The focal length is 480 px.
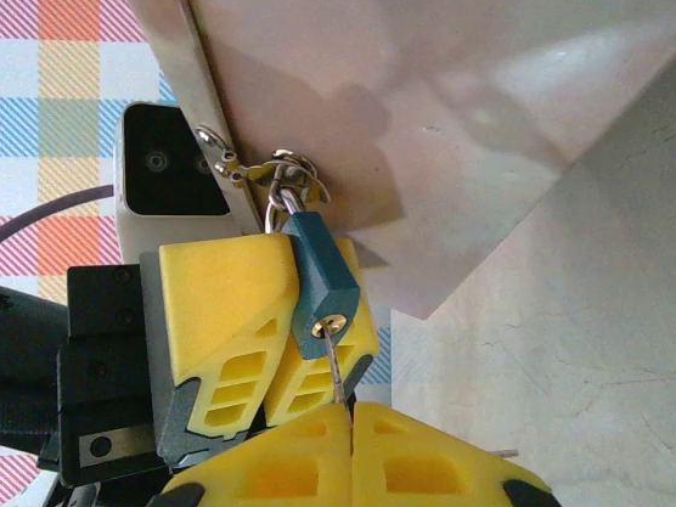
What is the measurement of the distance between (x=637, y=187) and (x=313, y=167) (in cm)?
13.7

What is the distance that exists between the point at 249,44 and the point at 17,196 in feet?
2.504

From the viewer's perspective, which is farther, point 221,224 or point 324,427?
point 221,224

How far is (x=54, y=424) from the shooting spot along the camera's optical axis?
20.9cm

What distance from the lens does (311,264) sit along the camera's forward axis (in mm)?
99

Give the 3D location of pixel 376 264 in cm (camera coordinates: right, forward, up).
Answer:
(1.4, 16.9, -0.4)

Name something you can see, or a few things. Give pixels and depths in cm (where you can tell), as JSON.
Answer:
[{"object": "thin metal key", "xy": [336, 375]}, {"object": "padlock", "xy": [322, 274], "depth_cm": 9.6}]

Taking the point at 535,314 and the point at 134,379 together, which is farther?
the point at 535,314

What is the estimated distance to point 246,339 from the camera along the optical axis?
10.3 cm

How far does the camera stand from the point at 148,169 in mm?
169

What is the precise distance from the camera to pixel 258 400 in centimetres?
12.4

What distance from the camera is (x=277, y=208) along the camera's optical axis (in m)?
0.115

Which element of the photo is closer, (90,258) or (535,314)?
(535,314)

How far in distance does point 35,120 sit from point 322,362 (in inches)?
29.84

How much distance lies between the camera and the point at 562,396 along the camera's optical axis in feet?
0.764

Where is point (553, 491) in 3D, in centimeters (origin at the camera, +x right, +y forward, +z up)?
(11.0, 24.2, -12.2)

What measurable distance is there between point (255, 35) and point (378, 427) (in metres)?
0.070

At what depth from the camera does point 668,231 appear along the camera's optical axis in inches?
6.50
